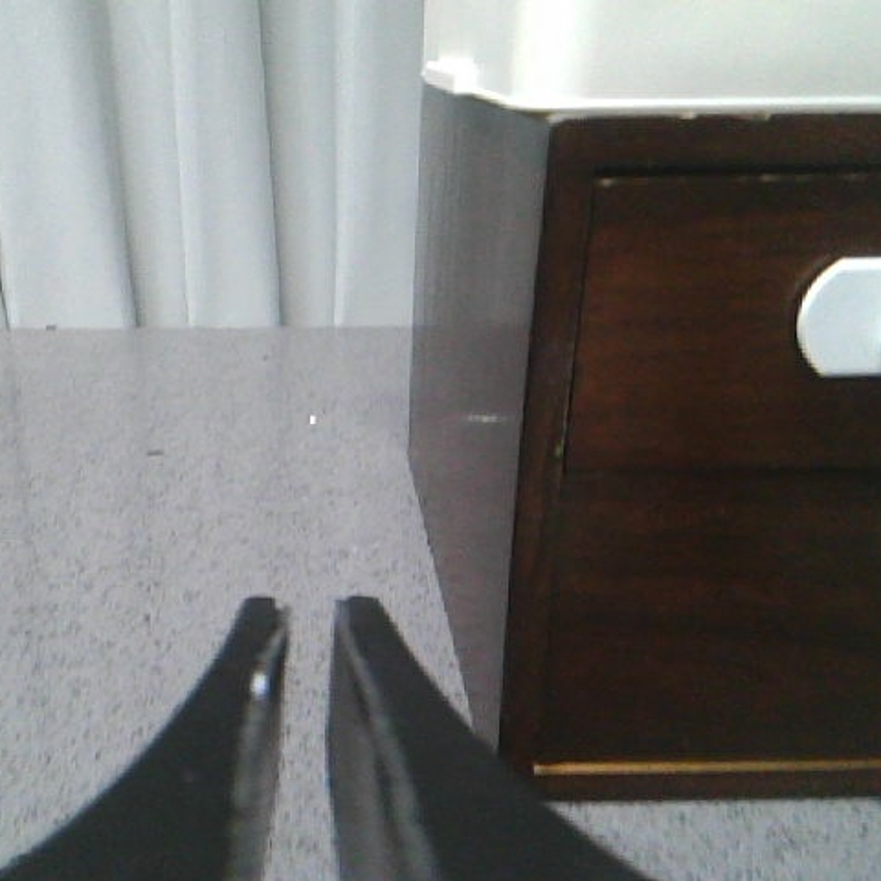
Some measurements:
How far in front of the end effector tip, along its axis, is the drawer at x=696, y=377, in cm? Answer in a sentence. In the gripper's forward direction, the gap from the tips to the drawer at x=696, y=377 measures 13.1 cm.
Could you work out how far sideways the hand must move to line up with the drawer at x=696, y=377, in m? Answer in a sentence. Lining my fingers up with the drawer at x=696, y=377 takes a sideways move of 0.105 m right.
